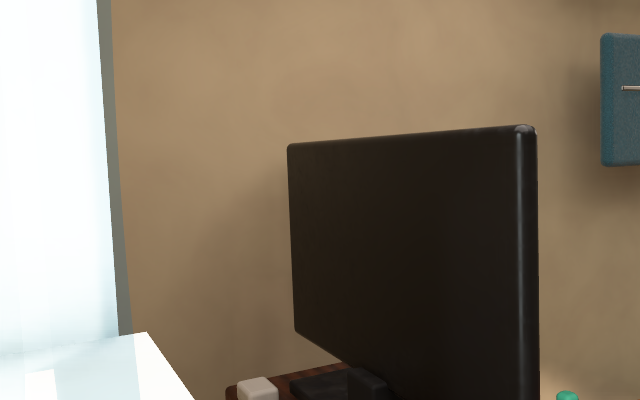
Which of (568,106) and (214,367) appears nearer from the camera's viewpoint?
(214,367)

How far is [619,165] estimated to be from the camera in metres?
2.058

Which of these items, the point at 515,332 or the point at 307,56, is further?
the point at 307,56

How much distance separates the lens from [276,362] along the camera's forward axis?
5.842 feet

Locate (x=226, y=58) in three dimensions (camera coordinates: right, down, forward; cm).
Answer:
(-26.2, -39.7, 166.3)

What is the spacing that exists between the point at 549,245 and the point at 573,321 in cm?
34.0

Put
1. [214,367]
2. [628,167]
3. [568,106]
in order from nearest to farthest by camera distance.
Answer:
1. [214,367]
2. [568,106]
3. [628,167]

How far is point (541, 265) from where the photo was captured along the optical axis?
7.357ft

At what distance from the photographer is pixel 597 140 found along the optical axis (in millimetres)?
2341

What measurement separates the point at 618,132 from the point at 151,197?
61.26 inches

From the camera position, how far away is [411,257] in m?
1.149

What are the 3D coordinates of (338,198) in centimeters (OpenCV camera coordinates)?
(4.4, -0.4, 140.5)

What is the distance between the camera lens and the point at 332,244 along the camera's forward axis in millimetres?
1450

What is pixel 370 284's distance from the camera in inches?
51.09

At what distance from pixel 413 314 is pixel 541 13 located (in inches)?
59.17

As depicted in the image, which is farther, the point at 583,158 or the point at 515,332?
the point at 583,158

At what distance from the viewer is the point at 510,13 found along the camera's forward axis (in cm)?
211.0

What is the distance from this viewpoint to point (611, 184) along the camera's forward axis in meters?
2.390

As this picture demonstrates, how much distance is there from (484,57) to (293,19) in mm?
728

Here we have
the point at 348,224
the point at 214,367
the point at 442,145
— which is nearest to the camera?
the point at 442,145

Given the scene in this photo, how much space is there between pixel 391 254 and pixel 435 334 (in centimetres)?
19.2

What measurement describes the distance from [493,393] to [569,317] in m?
1.533

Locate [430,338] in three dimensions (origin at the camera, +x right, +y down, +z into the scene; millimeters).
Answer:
(207, 260, 1111)
